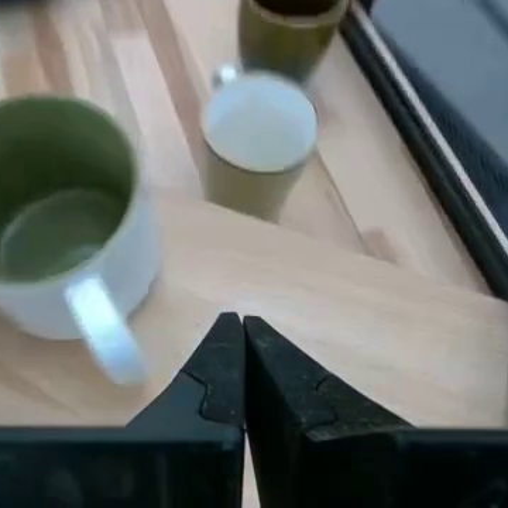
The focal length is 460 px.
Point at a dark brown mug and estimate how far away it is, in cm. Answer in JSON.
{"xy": [285, 27], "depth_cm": 39.6}
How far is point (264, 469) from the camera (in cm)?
8.0
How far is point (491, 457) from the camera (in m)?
0.034
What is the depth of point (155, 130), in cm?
48.7
